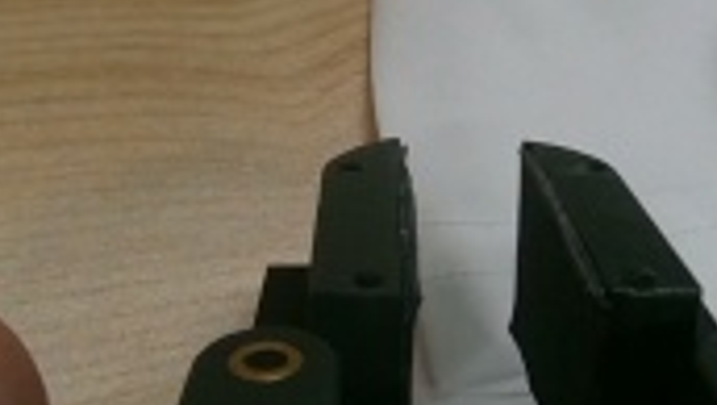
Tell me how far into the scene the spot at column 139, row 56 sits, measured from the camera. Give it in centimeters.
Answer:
12.8 cm
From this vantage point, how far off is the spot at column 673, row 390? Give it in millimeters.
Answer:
74 mm
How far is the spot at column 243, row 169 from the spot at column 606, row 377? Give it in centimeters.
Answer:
6.6 cm
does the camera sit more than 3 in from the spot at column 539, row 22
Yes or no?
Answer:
Yes
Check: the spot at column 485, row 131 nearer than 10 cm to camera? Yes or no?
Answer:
No
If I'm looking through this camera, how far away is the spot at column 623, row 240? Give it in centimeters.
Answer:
7.9 cm
